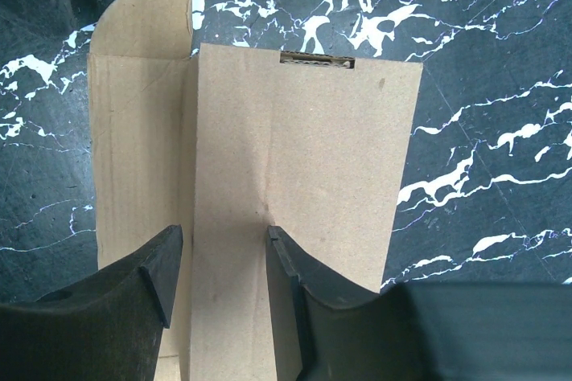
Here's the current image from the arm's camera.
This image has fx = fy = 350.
Question: The paper box at x=249, y=137 — how far ahead of the fingertips along the approach axis?
Answer: 2 cm

Question: Relative to where the hand is now, is the paper box at x=249, y=137 left or right?
Answer: Right

